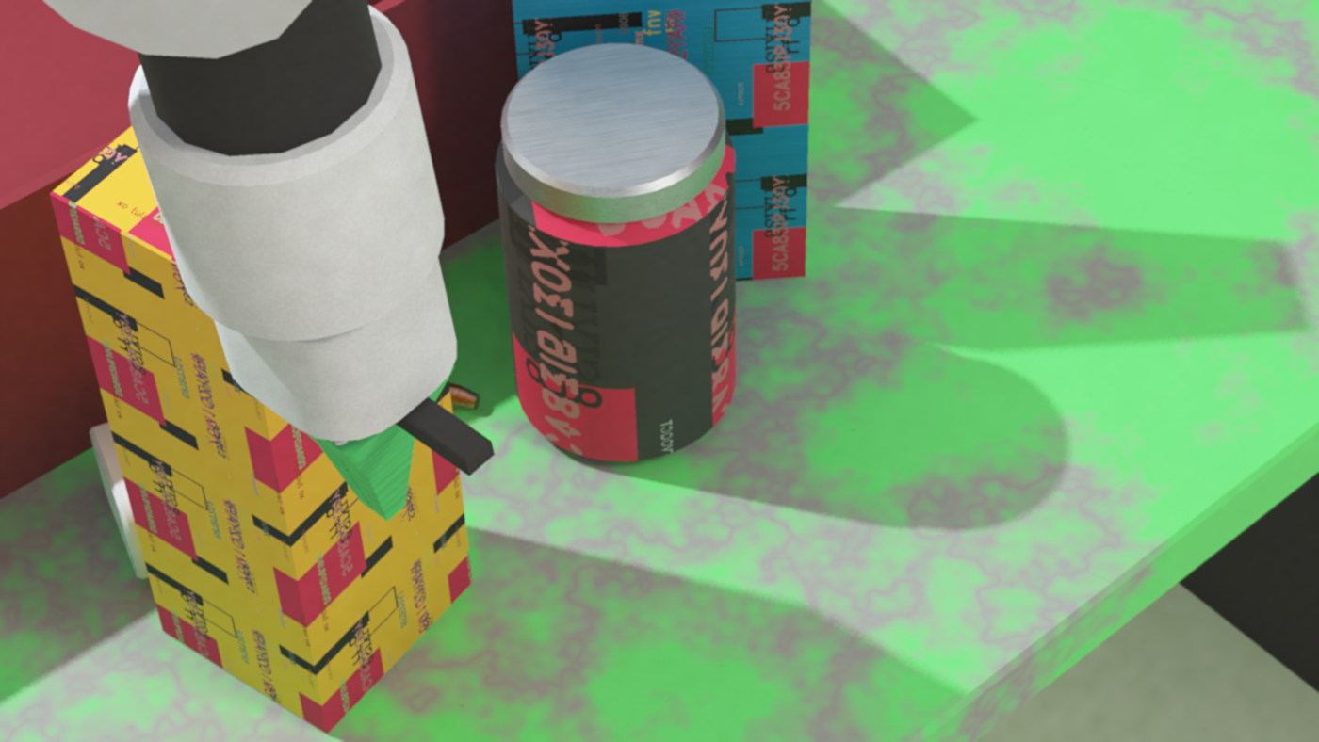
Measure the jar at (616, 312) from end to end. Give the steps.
Physical size ~ 14.1 cm
Opposite edges: (613, 43), (619, 460)
Size in pixels = sqrt((619 - 613)**2 + (460 - 43)**2) = 417 px
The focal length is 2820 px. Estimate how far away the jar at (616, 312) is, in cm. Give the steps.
Distance = focal length * physical size / size in pixels = 2820 * 14.1 / 417 = 95.4 cm
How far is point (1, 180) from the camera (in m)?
1.044
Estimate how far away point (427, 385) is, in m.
0.660
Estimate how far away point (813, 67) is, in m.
1.079
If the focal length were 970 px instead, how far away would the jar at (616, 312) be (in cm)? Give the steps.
Distance = focal length * physical size / size in pixels = 970 * 14.1 / 417 = 32.8 cm
